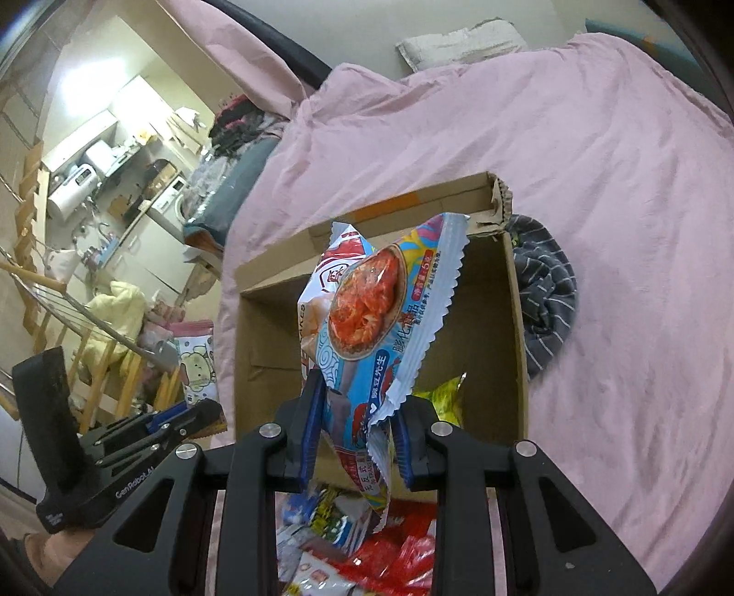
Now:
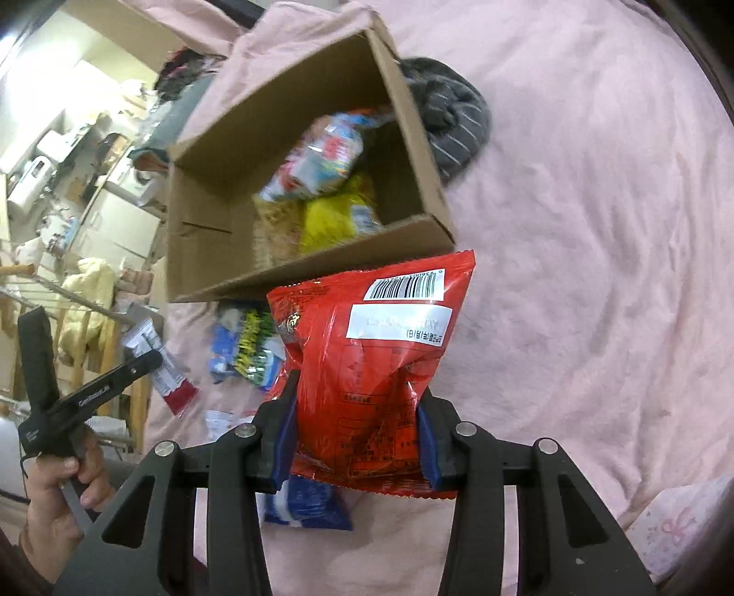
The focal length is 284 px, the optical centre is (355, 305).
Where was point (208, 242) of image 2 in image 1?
[276, 383]
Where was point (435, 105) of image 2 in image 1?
[533, 298]
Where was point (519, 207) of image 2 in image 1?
[582, 425]
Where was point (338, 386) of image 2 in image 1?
out of view
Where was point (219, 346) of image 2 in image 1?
[293, 505]
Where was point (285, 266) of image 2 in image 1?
hidden
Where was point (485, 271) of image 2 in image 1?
hidden
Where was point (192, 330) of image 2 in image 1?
hidden
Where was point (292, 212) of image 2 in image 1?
hidden
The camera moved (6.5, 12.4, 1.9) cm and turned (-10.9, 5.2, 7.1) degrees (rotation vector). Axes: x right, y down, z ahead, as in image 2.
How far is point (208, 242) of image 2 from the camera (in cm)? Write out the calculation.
Same point in image 1: (276, 383)
Lens distortion: too large to triangulate
Estimated depth ≈ 31.2 cm
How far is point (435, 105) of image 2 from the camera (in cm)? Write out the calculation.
Same point in image 1: (533, 298)
Lens distortion: too large to triangulate
Estimated depth ≈ 21.9 cm
